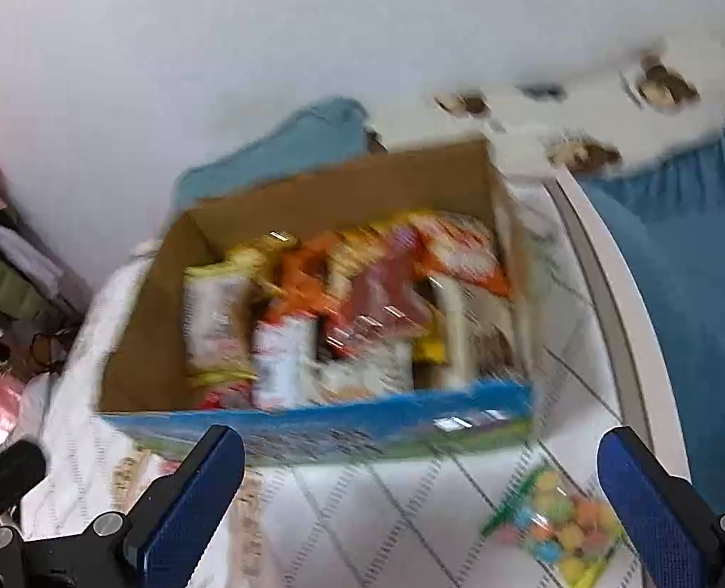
How far away does the spot at [423, 254] sit from the point where this was shot, in cm? -> ~37.9 cm
Work out how far the spot at [254, 309] is from the camera's viewpoint. (in cm) -> ~42.1 cm
Order the spot at [581, 522] and the spot at [297, 571] by distance to the camera: which is closest? -> the spot at [581, 522]
Which is closest to the camera between the spot at [625, 273] and the spot at [320, 583]? -> the spot at [320, 583]
For this image, is the spot at [551, 372] less than 70 cm away from the camera? -> yes
